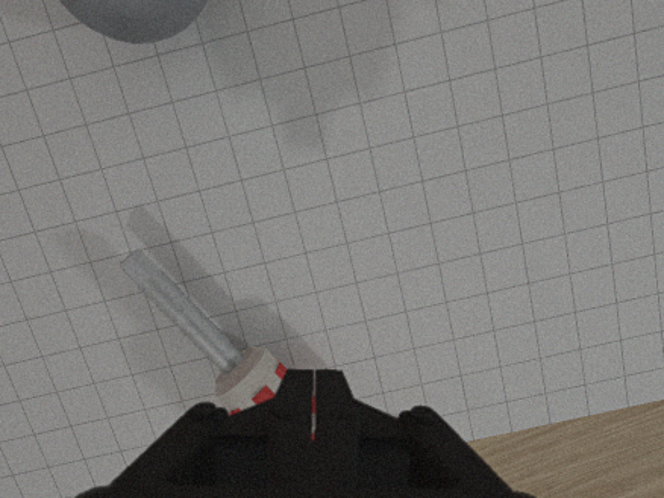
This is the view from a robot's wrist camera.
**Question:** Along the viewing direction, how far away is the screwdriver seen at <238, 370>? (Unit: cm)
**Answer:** About 17.3cm.

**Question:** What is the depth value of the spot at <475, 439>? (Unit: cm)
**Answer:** Roughly 20.5cm.

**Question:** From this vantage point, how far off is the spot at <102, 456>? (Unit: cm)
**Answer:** Roughly 20.4cm.

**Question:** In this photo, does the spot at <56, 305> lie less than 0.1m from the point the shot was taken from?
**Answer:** no

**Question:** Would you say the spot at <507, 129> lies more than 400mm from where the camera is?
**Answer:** no

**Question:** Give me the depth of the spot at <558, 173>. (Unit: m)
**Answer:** 0.181m or so.

